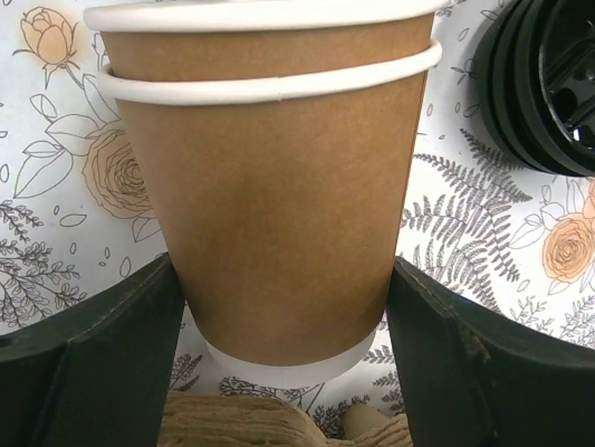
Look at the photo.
<question>Can you tell how far the spot at pixel x=207, y=440 is from the camera?</question>
<answer>13.2 centimeters.</answer>
<question>In the actual world, the spot at pixel x=451, y=260 is how far from the spot at pixel x=592, y=57?</question>
<answer>11.1 centimeters.</answer>
<question>Looking from the camera, how much further away is the spot at pixel x=451, y=260 than the spot at pixel x=282, y=55?</question>
<answer>15.5 centimeters.</answer>
<question>does the spot at pixel x=592, y=57 sit closer to the lens than the spot at pixel x=471, y=234 does
Yes or no?</question>
<answer>Yes.</answer>
<question>does the camera sit more than 30 centimeters from the spot at pixel x=505, y=27
Yes or no?</question>
<answer>No.</answer>
<question>Let me know the depth of the spot at pixel x=554, y=31.</question>
<answer>17.8 centimeters.</answer>
